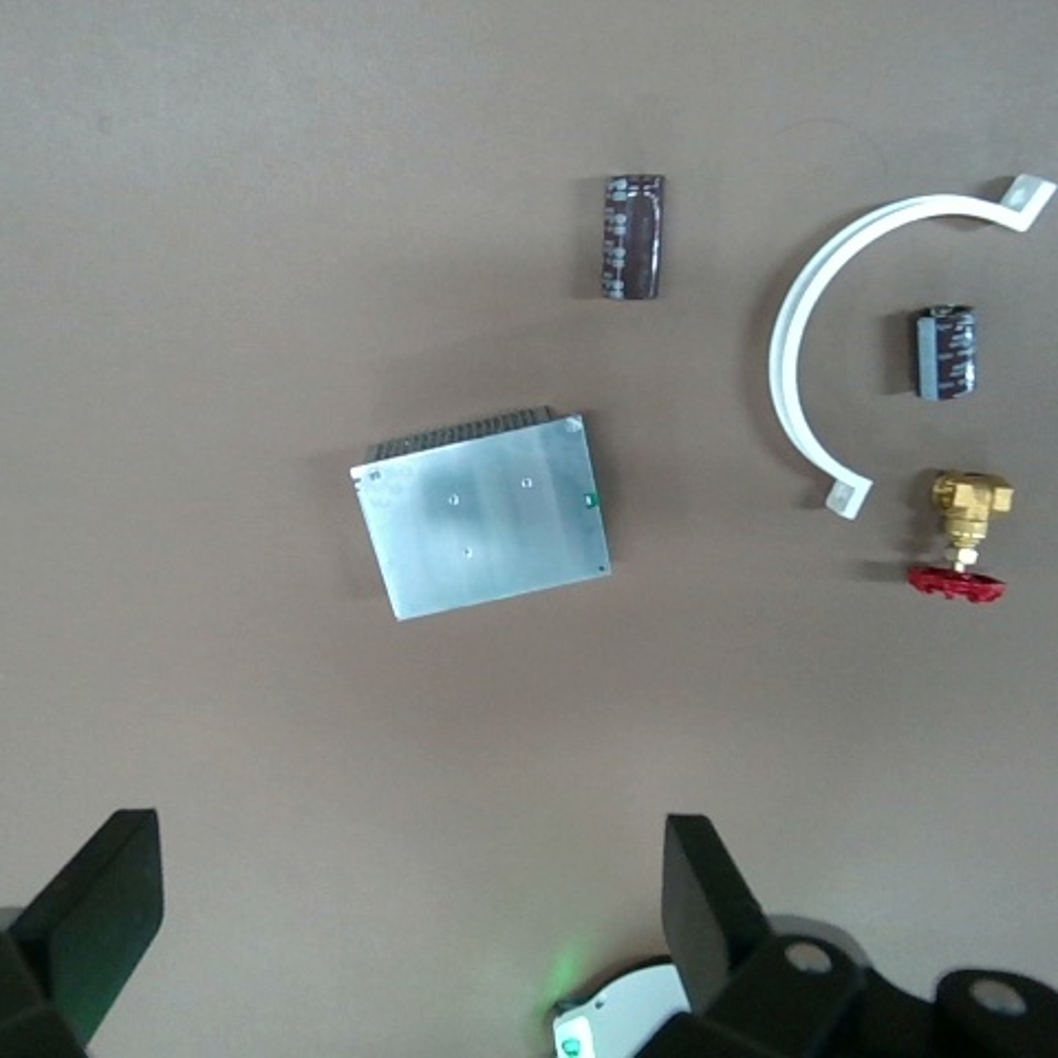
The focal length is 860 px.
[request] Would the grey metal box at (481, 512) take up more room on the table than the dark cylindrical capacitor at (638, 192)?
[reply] Yes
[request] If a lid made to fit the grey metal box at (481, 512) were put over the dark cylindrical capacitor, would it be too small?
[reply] No
